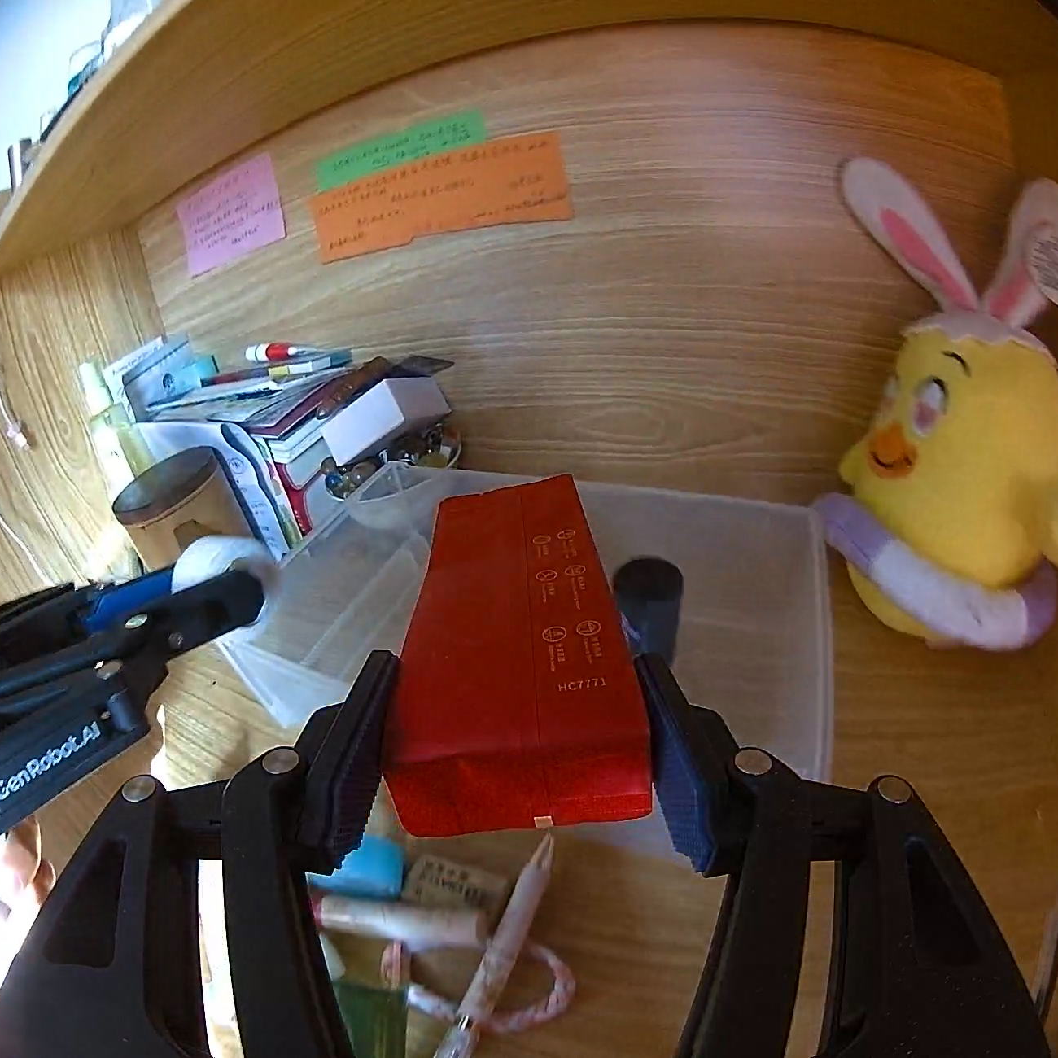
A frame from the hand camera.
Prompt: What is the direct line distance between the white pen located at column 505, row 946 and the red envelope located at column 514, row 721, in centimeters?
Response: 12.1

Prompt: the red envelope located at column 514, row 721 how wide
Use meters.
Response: 0.051

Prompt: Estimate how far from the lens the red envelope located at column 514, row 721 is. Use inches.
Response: 3.6

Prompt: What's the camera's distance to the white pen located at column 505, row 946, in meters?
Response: 0.139

